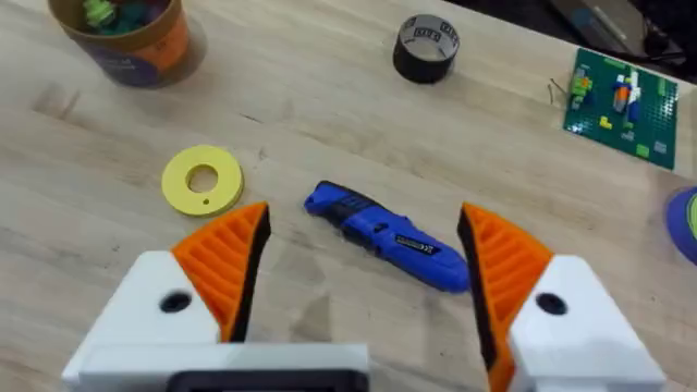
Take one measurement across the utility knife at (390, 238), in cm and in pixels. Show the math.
Real size ≈ 5.2 cm
Endpoints: (380, 257), (403, 216)
Apparent size = √((403 − 380)² + (257 − 216)²) = 47 px
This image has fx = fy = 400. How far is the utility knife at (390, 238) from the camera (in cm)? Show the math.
Distance = focal length × real size ÷ apparent size = 400 × 5.2 ÷ 47 = 44.3 cm
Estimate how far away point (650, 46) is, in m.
1.758
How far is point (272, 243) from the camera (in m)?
0.458
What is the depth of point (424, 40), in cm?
54.0
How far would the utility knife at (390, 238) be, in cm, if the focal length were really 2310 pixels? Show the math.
Distance = focal length × real size ÷ apparent size = 2310 × 5.2 ÷ 47 = 255.6 cm
